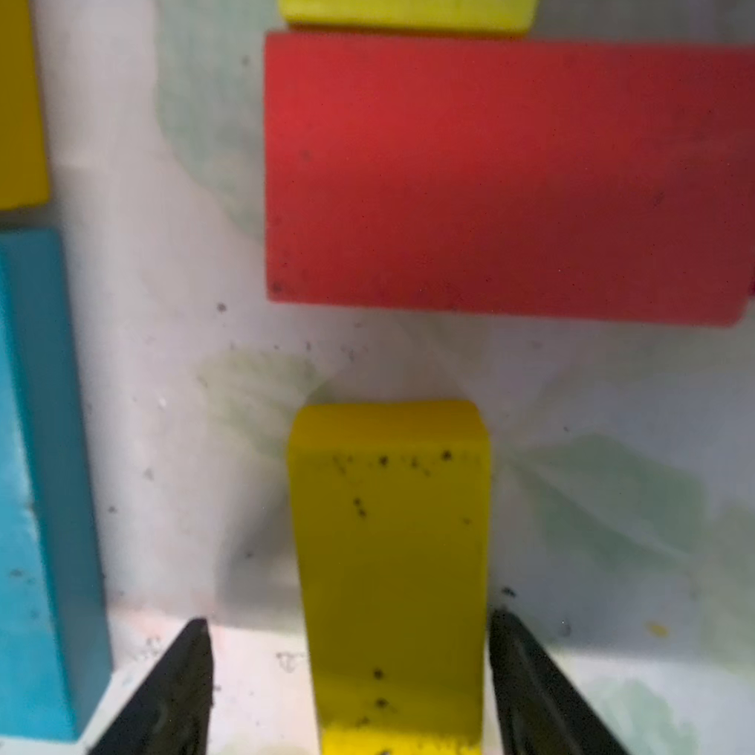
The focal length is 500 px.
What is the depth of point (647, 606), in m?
0.09
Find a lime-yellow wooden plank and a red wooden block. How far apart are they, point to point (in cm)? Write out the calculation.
Lime-yellow wooden plank: at (389, 469), depth ≈ 7.2 cm
Red wooden block: at (527, 177), depth ≈ 5.9 cm
Difference across the image ≈ 3.8 cm
Depth difference = 7.2 − 5.9 = 1.3 cm
Total distance = √(difference across the image² + depth difference²) = √(3.8² + 1.3²) = 4.0 cm
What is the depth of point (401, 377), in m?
0.08
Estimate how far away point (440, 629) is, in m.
0.08
